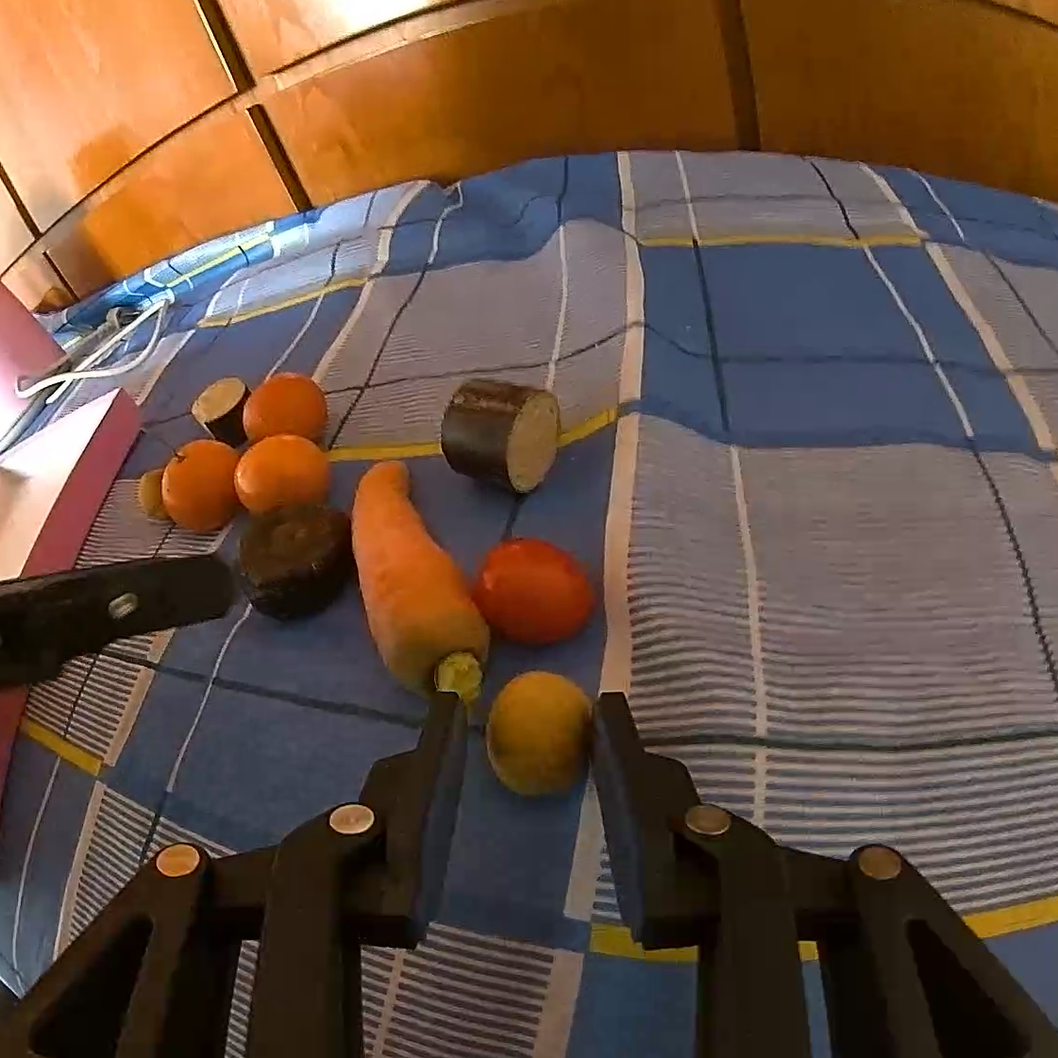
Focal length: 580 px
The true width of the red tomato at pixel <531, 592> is 1.2 inches.
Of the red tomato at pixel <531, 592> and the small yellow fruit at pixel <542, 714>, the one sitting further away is the red tomato.
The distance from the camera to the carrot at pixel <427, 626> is 5.5 inches.
